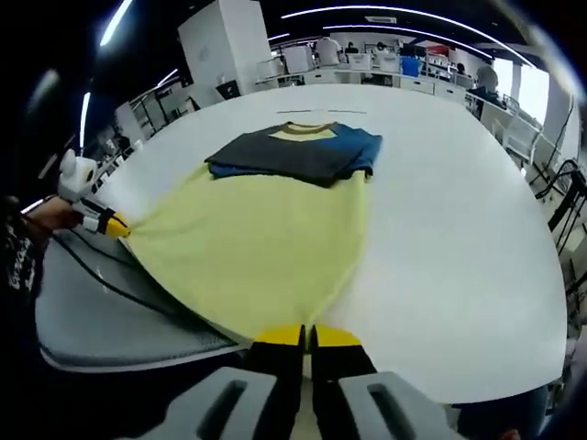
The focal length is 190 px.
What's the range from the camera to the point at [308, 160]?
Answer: 285 mm, roughly.
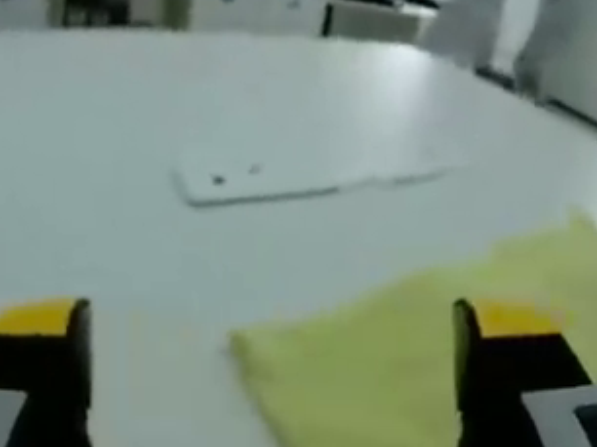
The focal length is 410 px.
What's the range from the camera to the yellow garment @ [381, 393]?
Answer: 187 mm, roughly.
